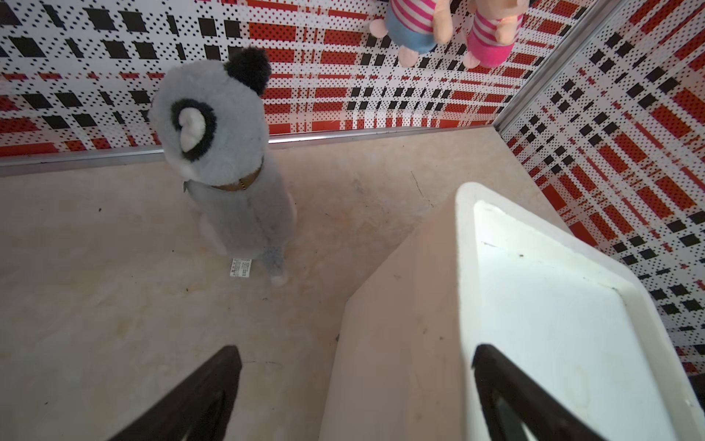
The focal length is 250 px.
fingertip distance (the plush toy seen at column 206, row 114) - 21 cm.
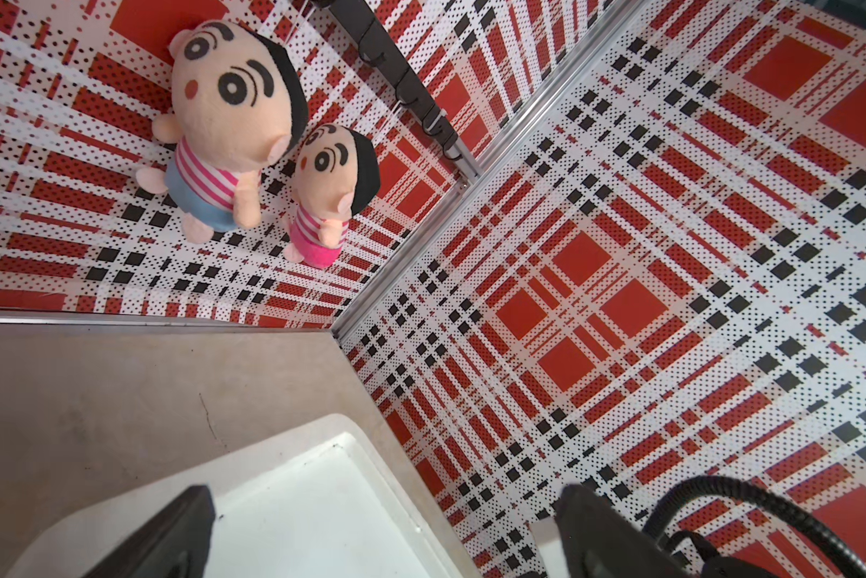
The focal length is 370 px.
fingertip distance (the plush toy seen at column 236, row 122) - 30 cm.
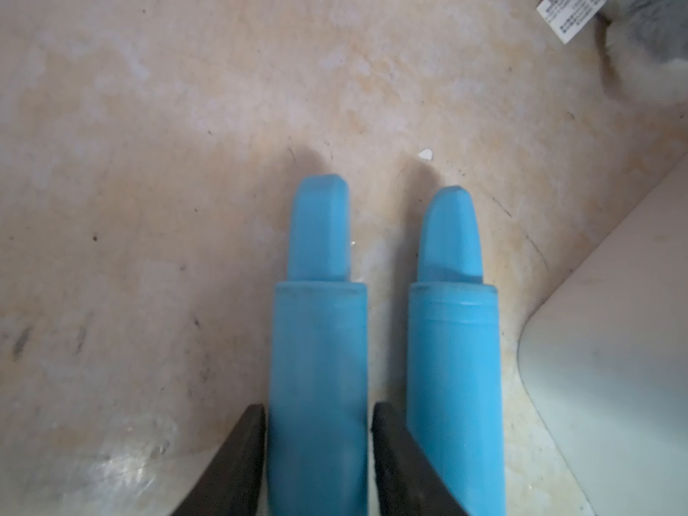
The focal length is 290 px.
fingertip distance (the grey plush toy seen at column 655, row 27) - 23 cm.
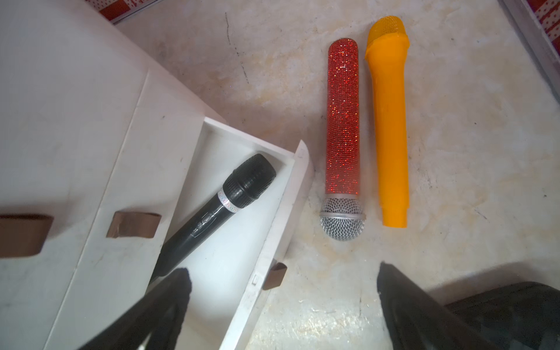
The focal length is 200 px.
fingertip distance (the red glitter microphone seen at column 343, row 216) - 13 cm.
